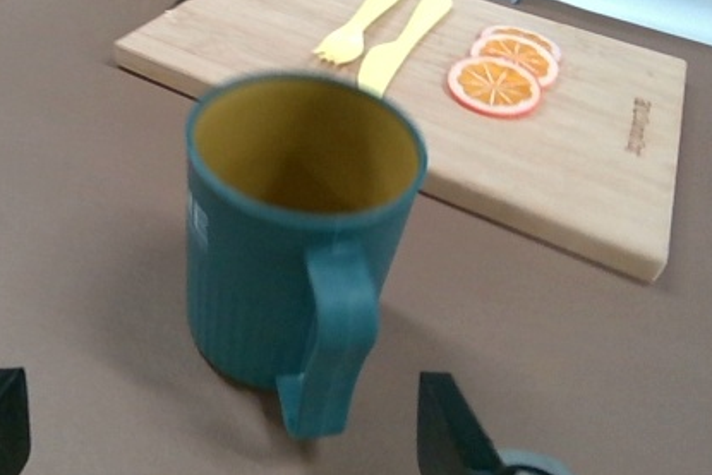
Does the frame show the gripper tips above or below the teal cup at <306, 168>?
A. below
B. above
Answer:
A
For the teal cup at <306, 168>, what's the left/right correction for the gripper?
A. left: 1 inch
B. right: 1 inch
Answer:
B
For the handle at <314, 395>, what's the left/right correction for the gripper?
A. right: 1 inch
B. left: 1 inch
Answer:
A
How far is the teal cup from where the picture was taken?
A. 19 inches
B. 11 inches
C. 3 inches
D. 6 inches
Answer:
B
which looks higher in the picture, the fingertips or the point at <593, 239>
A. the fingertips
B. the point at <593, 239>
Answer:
B
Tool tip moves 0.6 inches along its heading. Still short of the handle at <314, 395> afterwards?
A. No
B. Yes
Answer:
B
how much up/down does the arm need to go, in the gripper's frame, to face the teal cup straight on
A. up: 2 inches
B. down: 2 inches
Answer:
A
